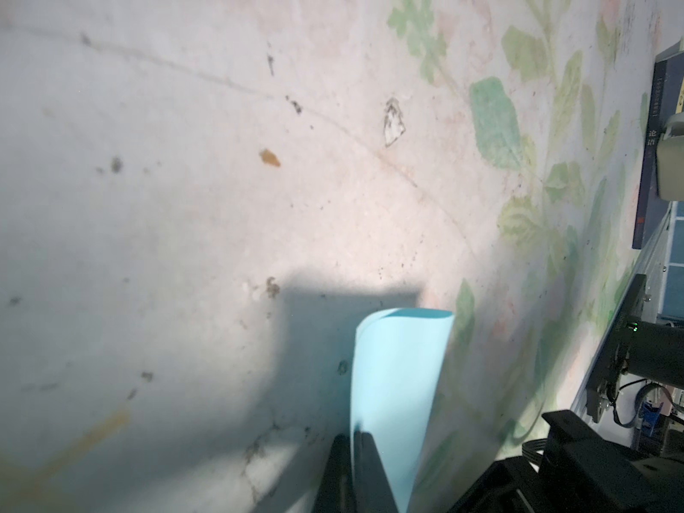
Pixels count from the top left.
> Any idea how far pixel column 473, row 200 is from pixel column 584, row 86 (cm)? Just the number.
13.4
> Which is the more faraway one, pixel column 231, row 281 or pixel column 664, row 170?
pixel column 664, row 170
> depth of pixel column 584, row 86
In cm, please. Just the number.
17.8
> Pixel column 677, row 20: more than 20 centimeters from the lens or not? Yes or no?
Yes.
> Compared with pixel column 337, row 257, is pixel column 473, row 200 farther from the camera? Yes or no?
Yes.
